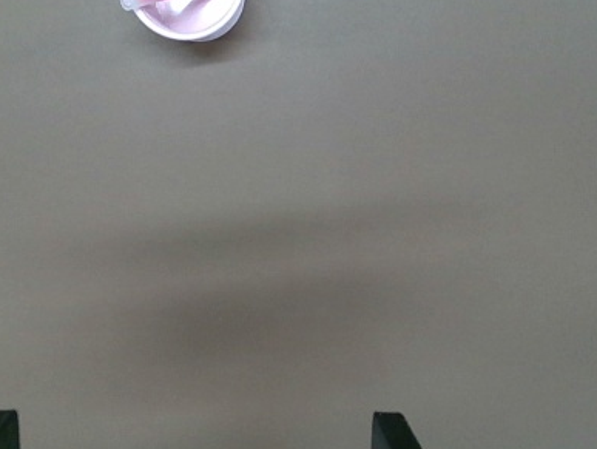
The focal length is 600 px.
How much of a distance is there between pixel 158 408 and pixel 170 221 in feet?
0.639

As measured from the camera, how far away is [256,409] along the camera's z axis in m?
0.609

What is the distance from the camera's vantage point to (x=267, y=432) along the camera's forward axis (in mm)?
616

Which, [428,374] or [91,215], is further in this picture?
[428,374]

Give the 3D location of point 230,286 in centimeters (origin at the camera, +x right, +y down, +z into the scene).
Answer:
(-6.6, 5.9, 57.7)

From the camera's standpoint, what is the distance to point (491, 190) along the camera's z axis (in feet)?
1.883

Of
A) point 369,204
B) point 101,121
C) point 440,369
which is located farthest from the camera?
point 440,369

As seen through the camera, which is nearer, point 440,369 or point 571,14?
point 571,14

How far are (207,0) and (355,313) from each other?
1.057 ft

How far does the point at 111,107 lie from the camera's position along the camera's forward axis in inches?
20.84

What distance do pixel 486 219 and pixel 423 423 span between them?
216mm

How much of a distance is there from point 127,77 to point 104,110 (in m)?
0.037

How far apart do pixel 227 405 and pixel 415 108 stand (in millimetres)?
341

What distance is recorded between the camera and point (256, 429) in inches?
24.17

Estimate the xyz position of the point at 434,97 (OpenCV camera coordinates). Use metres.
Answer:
(0.121, -0.115, 0.550)

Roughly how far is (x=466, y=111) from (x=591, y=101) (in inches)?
4.42

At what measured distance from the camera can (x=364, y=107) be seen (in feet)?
1.796

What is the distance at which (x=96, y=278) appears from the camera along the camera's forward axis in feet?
1.854

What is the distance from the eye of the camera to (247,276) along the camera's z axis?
57.6cm

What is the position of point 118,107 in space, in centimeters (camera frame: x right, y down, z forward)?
(-16.5, -10.7, 53.0)

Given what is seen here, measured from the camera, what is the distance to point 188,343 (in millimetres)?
587

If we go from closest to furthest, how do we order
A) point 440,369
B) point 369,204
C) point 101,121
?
point 101,121 → point 369,204 → point 440,369

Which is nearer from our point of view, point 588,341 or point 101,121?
point 101,121
